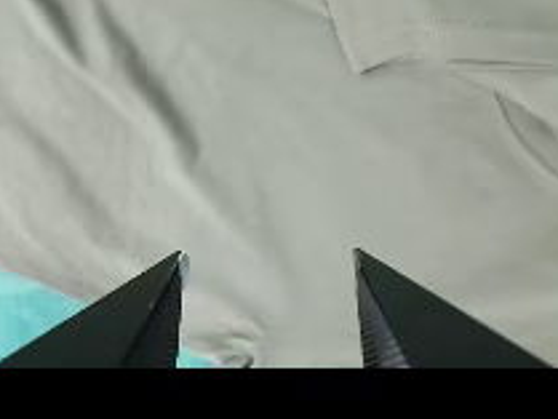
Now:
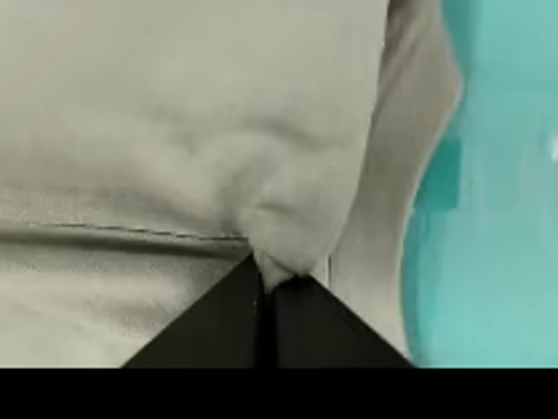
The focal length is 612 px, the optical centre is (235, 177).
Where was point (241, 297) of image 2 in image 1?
on the gripper
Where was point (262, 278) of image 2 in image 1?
on the gripper
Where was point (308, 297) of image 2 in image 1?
on the gripper
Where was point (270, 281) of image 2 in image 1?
on the gripper
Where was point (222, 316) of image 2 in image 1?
on the gripper
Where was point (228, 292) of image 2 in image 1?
on the gripper
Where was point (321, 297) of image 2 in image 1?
on the gripper
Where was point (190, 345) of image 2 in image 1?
on the gripper
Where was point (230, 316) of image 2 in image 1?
on the gripper
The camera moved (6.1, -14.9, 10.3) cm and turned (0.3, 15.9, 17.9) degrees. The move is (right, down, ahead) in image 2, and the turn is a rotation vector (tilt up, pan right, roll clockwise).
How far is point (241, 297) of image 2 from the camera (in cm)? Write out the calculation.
Same point in image 1: it moves with the camera, so can't triangulate
Depth ≈ 13.3 cm
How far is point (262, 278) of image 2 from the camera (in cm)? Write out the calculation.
Same point in image 1: it moves with the camera, so can't triangulate
Depth ≈ 14.6 cm
